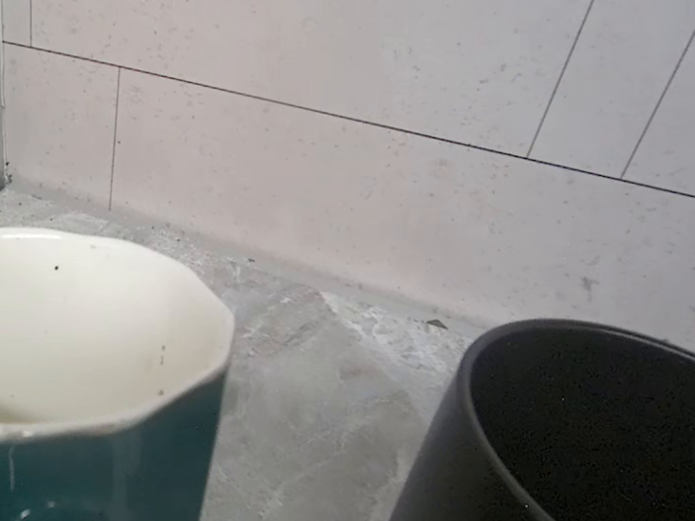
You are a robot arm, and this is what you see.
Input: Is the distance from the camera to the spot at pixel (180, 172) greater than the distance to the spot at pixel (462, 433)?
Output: Yes
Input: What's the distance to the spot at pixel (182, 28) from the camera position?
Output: 35.5 cm
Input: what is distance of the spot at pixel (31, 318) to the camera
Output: 13.8 cm
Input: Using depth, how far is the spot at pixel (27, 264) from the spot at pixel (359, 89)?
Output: 24.7 cm
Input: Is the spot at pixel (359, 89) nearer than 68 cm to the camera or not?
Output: Yes
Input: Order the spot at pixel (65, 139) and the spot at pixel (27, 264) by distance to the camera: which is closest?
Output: The spot at pixel (27, 264)
